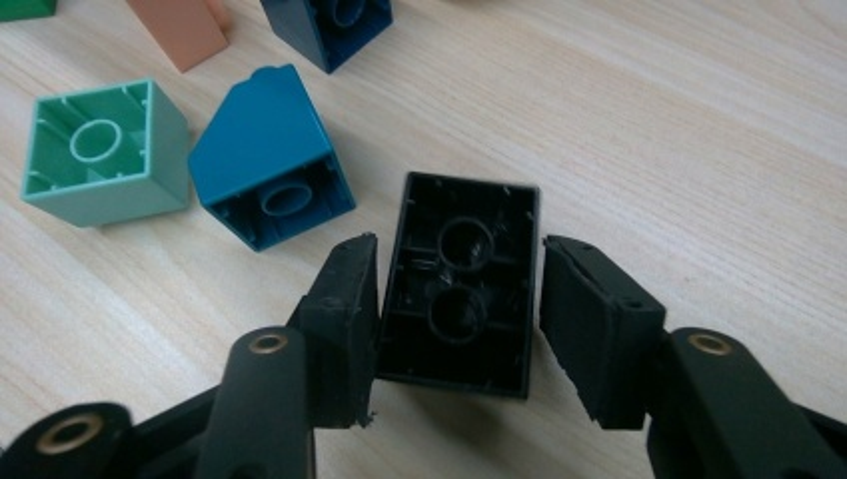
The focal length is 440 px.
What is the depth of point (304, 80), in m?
0.144
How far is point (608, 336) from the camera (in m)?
0.069
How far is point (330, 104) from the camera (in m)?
0.140
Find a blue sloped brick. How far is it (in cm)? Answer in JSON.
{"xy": [270, 170], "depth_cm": 9.6}
